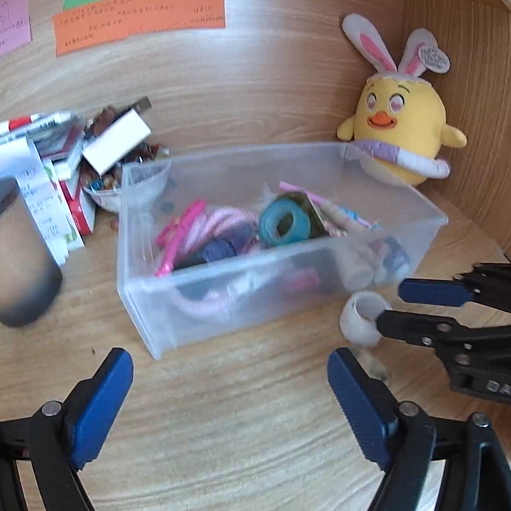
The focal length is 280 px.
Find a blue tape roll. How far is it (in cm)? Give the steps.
Position in the image: (282, 207)
Endpoints: (258, 226), (308, 216)
Apparent size = sqrt((308 - 258)**2 + (226 - 216)**2) = 51 px
Physical size ~ 4.1 cm
Depth = focal length * physical size / apparent size = 280 * 4.1 / 51 = 22.5 cm
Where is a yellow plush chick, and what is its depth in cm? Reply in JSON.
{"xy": [398, 123], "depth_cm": 27.7}
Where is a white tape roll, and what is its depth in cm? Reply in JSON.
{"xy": [365, 305], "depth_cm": 19.4}
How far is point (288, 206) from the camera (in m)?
0.21
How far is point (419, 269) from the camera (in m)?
0.24
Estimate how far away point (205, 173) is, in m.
0.27
